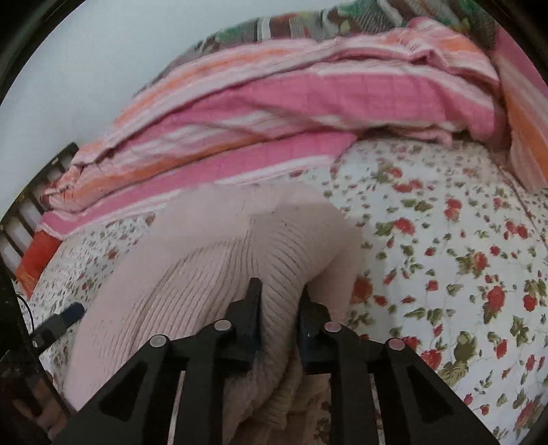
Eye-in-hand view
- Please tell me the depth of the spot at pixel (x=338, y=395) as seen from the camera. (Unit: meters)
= 0.047
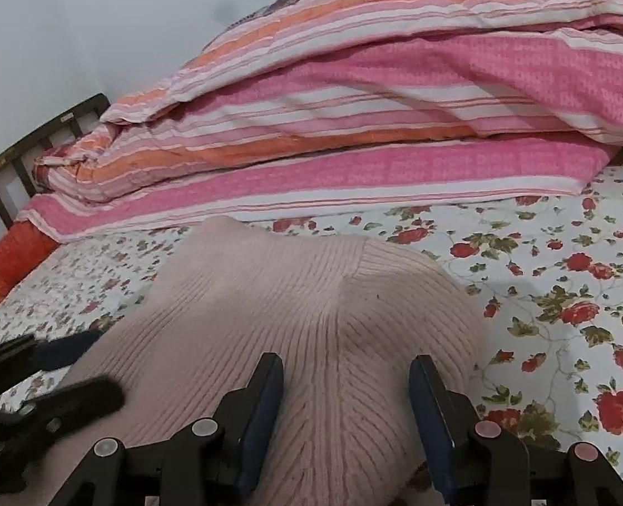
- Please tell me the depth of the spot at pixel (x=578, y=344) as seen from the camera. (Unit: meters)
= 0.119
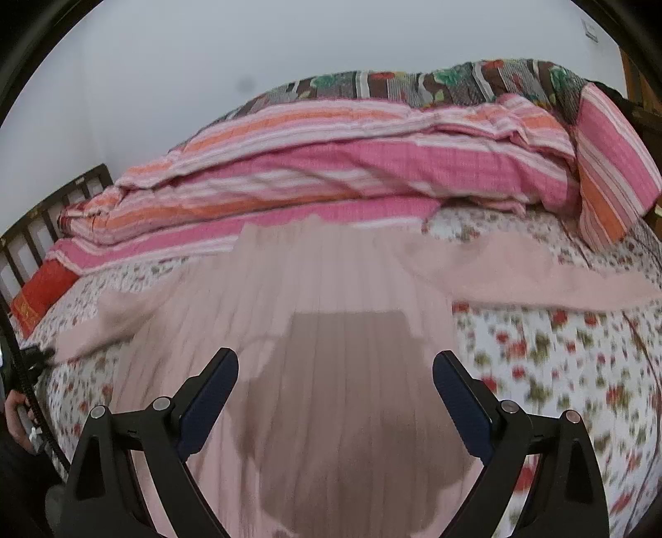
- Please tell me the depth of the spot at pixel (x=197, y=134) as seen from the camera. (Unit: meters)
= 0.478
